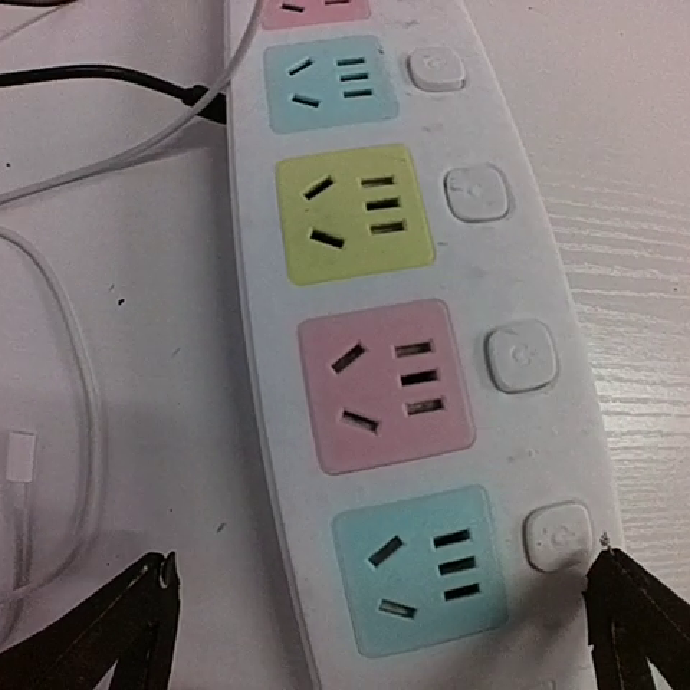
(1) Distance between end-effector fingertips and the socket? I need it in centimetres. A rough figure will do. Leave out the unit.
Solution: 5
